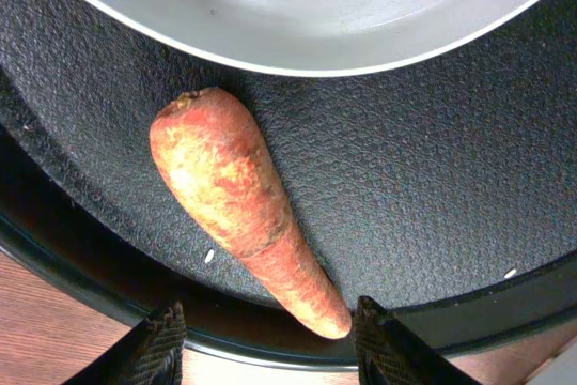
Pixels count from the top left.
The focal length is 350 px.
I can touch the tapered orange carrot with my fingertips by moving 0.008 m to the left, 0.028 m up and 0.014 m forward.
